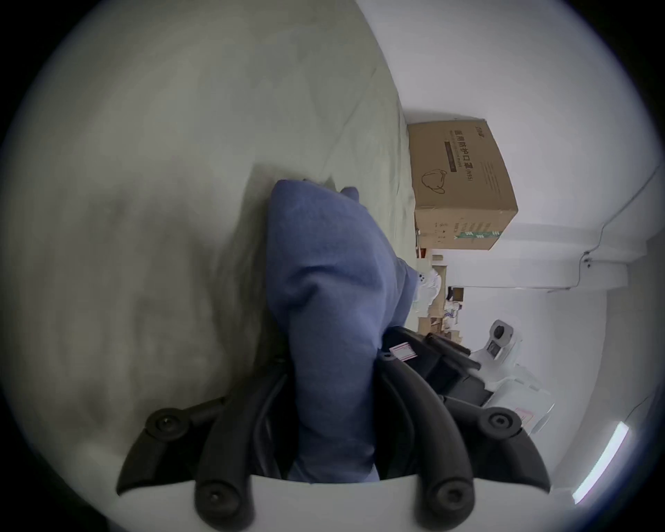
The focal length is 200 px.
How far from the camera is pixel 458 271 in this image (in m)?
2.543

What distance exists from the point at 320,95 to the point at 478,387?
28.1 centimetres

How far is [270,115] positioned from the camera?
0.077 m

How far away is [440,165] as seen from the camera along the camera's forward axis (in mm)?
773

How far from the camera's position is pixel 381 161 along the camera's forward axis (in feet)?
0.861

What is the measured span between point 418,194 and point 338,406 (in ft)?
2.976

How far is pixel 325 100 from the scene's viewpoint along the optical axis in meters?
0.121

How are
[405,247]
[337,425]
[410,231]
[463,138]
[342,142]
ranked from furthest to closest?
[463,138] > [410,231] > [405,247] > [342,142] > [337,425]

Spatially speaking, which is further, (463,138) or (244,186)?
(463,138)

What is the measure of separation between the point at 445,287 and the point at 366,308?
6.190 feet

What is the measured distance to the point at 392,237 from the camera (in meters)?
0.316

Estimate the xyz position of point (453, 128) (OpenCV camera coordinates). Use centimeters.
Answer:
(66.3, -75.8, 77.0)

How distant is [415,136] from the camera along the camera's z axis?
0.866 meters

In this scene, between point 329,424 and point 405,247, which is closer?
point 329,424

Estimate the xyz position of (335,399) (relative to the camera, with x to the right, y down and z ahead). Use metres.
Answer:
(0.001, 0.055, 0.070)

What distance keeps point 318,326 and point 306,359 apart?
0.051 feet

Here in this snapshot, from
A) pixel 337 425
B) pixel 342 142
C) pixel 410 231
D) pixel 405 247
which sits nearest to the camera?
pixel 337 425

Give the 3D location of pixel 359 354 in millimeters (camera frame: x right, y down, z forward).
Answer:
(11, 37, 77)

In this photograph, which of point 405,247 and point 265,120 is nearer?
point 265,120

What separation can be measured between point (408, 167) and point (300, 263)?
760 mm

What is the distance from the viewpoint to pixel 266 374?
0.246 feet

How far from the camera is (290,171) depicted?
98mm

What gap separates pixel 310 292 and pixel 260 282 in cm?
2.6
